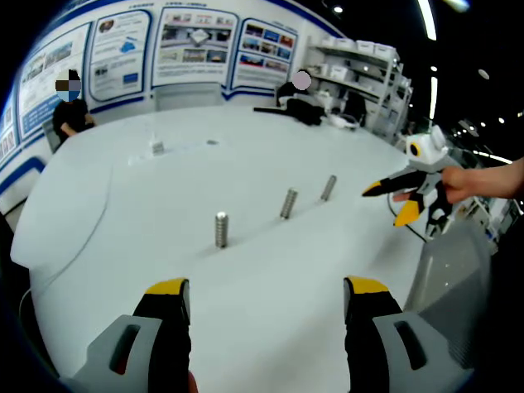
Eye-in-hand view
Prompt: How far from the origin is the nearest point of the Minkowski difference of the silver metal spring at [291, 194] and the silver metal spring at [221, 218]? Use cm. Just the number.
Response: 10.4

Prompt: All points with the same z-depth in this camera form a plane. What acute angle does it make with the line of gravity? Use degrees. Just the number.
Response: 38

